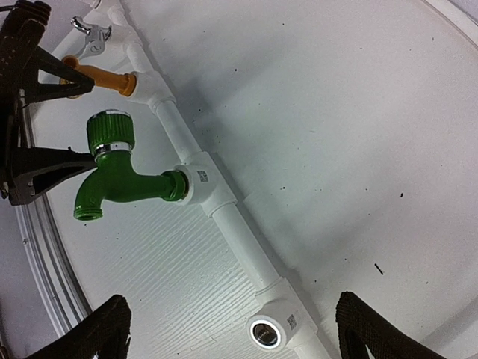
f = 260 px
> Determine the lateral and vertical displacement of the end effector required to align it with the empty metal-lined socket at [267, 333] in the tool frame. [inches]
1.0 inches right, then 4.1 inches down.
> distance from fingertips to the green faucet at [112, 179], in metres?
About 0.127 metres.
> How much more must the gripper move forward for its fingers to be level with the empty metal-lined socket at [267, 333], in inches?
About 1.8 inches.
